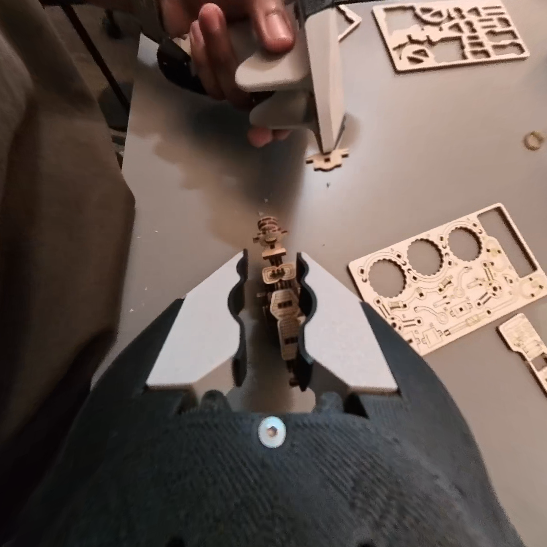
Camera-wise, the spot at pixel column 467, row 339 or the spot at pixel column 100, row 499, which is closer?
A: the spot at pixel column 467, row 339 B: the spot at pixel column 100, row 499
B
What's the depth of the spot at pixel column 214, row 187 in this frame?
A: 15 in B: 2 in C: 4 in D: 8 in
D
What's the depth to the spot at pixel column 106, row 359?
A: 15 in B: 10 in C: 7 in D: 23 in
C
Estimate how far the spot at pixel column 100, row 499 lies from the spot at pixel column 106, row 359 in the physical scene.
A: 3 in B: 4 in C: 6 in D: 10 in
C
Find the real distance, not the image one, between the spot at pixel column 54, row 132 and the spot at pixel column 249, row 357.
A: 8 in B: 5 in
A
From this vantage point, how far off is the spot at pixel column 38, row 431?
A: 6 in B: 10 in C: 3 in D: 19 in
A
